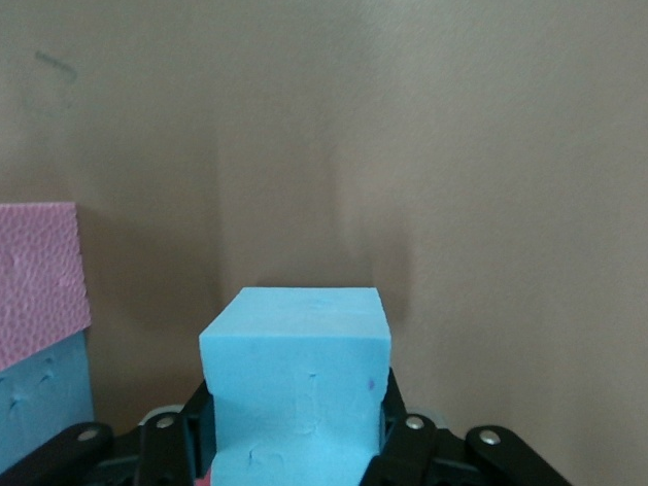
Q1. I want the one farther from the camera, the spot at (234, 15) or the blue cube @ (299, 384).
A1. The spot at (234, 15), it's more distant.

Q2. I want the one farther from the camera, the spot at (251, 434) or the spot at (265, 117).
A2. The spot at (265, 117), it's more distant.

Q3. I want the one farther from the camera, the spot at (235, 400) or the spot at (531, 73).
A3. The spot at (531, 73), it's more distant.

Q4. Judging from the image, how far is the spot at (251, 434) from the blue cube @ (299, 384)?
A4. My estimate is 2.4 centimetres.

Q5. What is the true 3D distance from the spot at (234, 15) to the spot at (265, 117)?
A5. My estimate is 4.4 centimetres.

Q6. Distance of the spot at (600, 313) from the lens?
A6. Roughly 17.7 centimetres from the viewpoint.

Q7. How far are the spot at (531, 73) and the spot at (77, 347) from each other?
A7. 23.8 centimetres

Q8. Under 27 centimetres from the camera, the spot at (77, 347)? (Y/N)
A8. Y

